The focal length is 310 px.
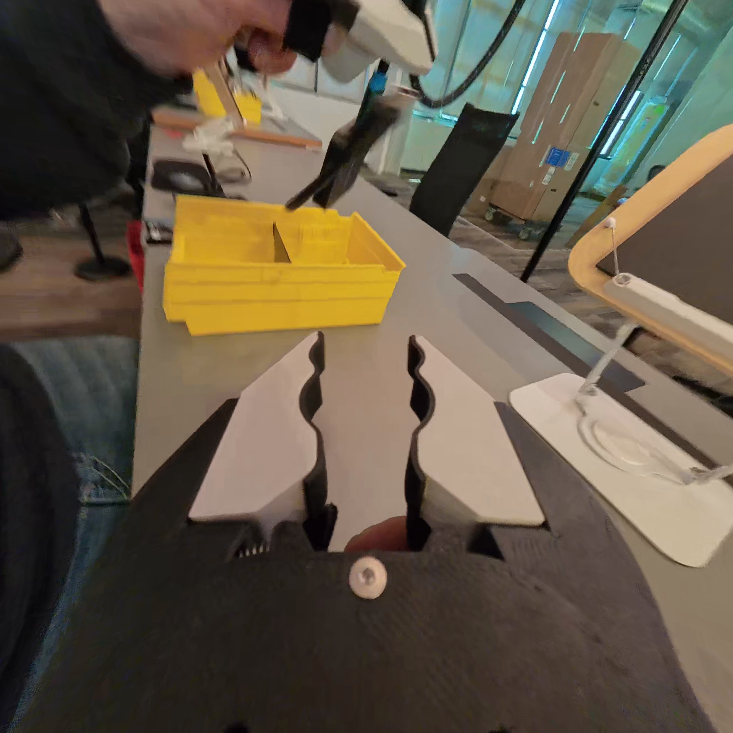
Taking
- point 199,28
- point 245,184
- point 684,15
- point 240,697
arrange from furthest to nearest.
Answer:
point 684,15 > point 245,184 > point 199,28 > point 240,697

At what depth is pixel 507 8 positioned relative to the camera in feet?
13.747

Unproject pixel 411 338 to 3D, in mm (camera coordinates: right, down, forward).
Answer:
(20, -12, 133)

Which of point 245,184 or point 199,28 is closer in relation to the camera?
point 199,28

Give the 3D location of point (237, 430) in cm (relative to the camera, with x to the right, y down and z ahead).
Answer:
(-3.4, 1.7, 8.2)

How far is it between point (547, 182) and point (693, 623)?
12.948 ft

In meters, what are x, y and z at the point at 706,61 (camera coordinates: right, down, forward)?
(4.055, -3.636, 3.668)

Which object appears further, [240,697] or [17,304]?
[17,304]

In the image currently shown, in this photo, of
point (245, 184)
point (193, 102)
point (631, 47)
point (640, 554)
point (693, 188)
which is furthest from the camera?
point (631, 47)

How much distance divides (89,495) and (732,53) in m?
6.691

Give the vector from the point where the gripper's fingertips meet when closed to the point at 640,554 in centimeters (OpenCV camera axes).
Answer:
(24.9, 18.6, 12.8)

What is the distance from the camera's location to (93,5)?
0.174 metres

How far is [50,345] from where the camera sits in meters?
0.326

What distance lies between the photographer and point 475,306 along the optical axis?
59.3 centimetres

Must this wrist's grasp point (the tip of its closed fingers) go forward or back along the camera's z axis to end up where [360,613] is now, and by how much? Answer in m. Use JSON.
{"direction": "back", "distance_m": 0.107}

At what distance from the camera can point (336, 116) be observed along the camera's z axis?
14.459 ft

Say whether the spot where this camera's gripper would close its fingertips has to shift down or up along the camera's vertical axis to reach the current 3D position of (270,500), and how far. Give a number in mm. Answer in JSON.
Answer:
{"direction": "down", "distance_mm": 43}

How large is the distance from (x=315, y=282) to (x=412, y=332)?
6.99 inches

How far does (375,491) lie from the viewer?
0.921 feet

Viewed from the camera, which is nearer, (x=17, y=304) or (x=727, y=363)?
(x=727, y=363)

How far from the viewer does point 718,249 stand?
0.910 ft

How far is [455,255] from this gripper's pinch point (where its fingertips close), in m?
0.736

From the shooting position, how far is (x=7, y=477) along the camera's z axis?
0.684ft

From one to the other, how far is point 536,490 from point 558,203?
438.4 centimetres

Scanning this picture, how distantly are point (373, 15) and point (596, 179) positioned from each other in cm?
618.4

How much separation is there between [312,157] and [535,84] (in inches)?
220.91

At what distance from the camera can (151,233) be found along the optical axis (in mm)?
572
